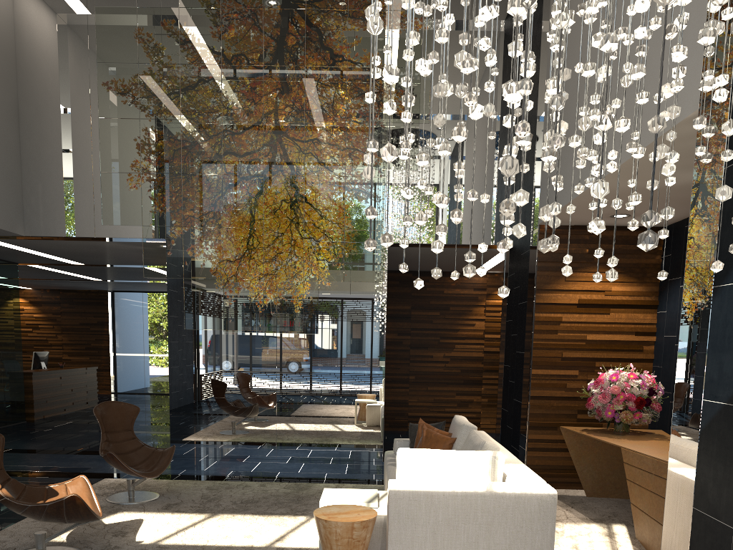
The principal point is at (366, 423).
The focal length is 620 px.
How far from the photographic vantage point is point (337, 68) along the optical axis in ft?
21.8

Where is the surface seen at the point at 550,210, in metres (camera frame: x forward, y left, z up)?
(1.73, -0.52, 0.60)

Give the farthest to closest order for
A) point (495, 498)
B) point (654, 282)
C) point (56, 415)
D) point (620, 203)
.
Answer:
point (56, 415) > point (654, 282) > point (495, 498) > point (620, 203)

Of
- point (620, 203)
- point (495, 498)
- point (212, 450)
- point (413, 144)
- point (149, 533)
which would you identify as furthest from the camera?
point (212, 450)

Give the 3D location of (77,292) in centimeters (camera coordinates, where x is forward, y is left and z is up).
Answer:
(1658, 776, 351)

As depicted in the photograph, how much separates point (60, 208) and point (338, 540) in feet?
21.3

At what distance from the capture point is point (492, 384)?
35.8ft

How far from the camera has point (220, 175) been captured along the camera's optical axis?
6806 millimetres

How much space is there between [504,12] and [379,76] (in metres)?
6.82

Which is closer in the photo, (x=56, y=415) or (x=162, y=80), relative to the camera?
(x=162, y=80)

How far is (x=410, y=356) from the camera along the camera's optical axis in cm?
1086

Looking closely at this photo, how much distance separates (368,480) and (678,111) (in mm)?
5304

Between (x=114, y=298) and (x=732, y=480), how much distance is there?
665 inches

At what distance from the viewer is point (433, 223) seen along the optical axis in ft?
25.3

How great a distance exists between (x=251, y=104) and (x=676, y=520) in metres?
5.98

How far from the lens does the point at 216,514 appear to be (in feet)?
18.0

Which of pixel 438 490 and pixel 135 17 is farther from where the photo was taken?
pixel 135 17

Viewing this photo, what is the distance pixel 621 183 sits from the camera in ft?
15.5

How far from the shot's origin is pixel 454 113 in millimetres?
7557

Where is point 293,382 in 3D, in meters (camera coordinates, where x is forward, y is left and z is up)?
(8.01, 0.94, 0.53)

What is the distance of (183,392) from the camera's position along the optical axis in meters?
8.05

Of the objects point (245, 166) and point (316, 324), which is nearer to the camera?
point (245, 166)

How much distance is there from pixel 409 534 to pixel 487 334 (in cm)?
756
